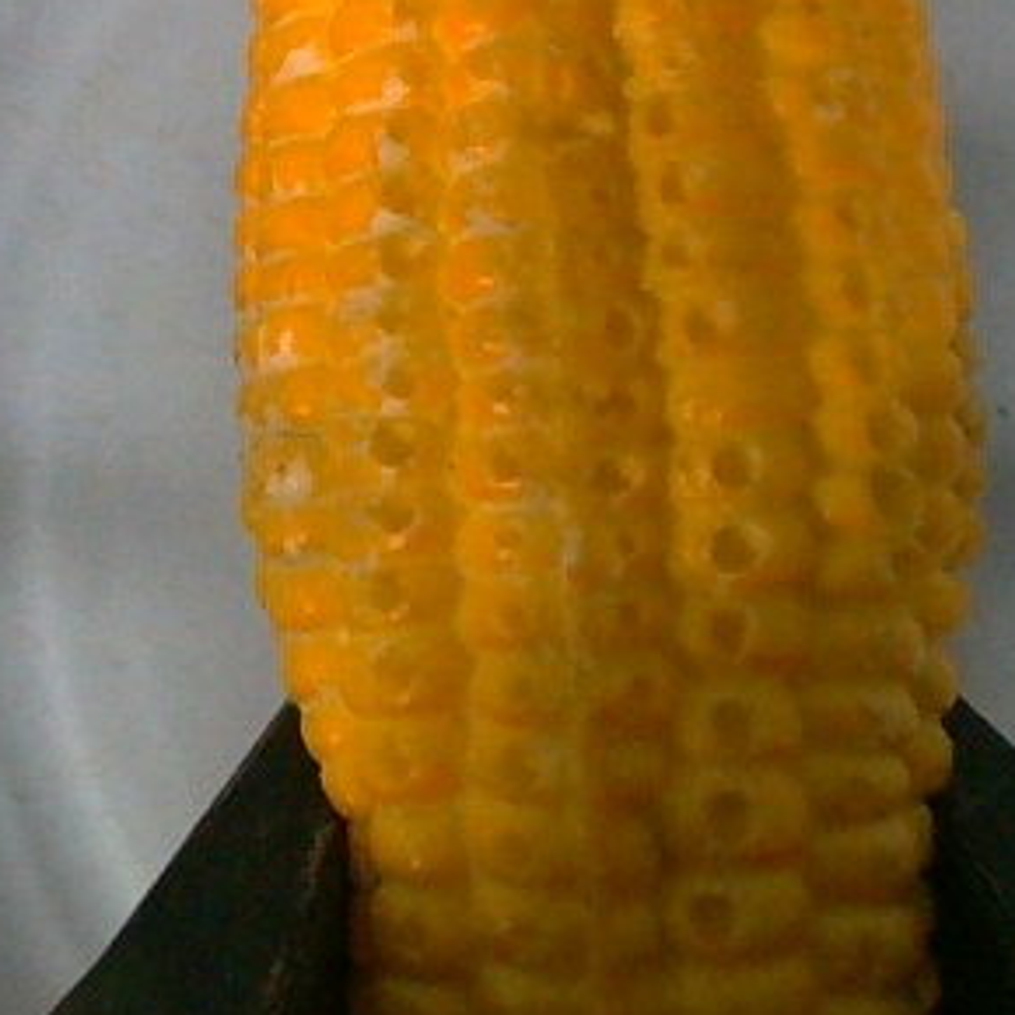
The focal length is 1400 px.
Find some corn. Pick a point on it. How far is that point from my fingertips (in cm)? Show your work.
Where the fingertips would meet: at (604, 658), depth ≈ 10.0 cm
Corn: at (614, 418), depth ≈ 7.3 cm
Forward = object depth - fingertip depth = 7.3 - 10.0 = -2.7 cm
Right of the fingertips ≈ -0.2 cm
Down from the fingertips ≈ -1.9 cm
Straight-line distance = √(forward² + right² + down²) = √((-2.7)² + (-0.2)² + (-1.9)²) = 3.3 cm
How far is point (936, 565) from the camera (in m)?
0.08
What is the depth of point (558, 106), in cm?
7.6
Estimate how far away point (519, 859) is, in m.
0.07
